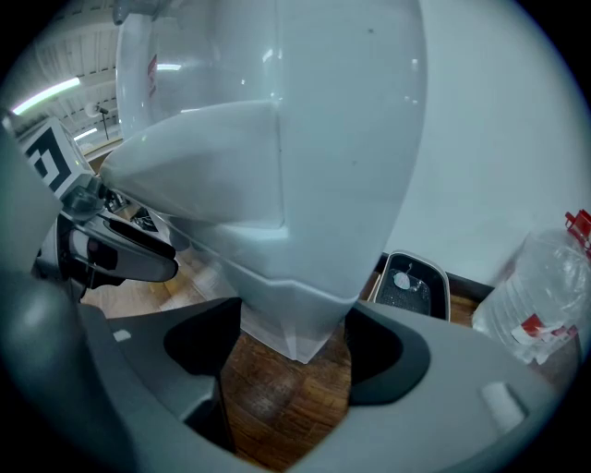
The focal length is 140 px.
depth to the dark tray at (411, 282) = 10in
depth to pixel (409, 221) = 10in
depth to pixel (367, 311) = 2in
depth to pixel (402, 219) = 11in
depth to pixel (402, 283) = 10in
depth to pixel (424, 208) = 9in
